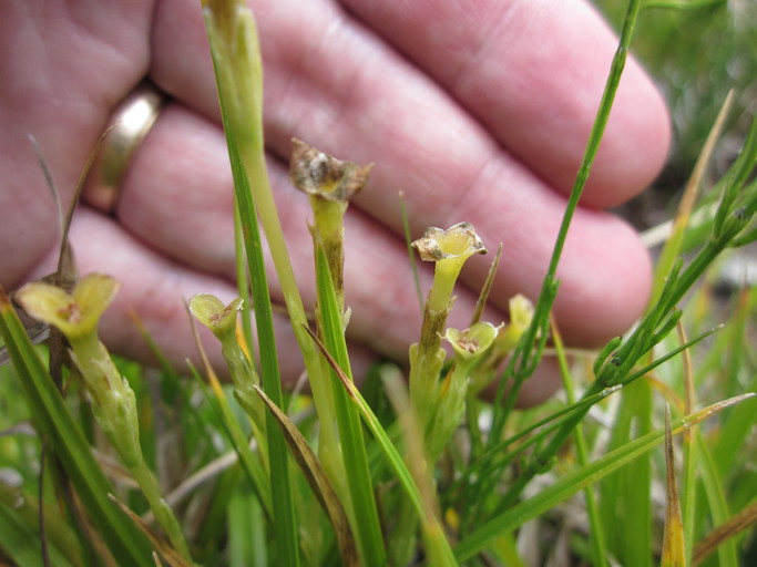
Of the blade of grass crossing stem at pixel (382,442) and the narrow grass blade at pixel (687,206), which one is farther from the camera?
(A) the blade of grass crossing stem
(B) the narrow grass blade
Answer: B
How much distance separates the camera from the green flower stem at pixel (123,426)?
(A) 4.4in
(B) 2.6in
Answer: A
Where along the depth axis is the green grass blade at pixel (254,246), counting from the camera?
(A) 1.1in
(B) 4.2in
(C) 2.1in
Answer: B
